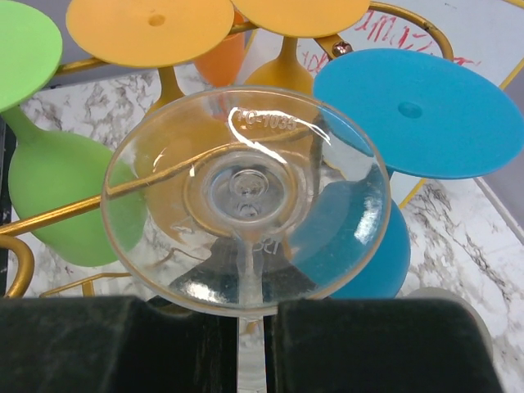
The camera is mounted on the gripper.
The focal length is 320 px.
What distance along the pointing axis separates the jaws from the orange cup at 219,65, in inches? Projected onto the approach axis, the distance from the fingertips to the orange cup at 219,65 comes to 15.4 inches.
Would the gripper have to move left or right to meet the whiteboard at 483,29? With respect to the fingers, the whiteboard at 483,29 is located on the right.
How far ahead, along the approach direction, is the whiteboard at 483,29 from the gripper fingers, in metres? Along the tool axis, the whiteboard at 483,29 sits beyond the tool tip by 0.298 metres.
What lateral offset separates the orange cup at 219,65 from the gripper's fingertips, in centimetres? Compared with the fingertips, the orange cup at 219,65 sits off to the side by 6.2 centimetres to the left.
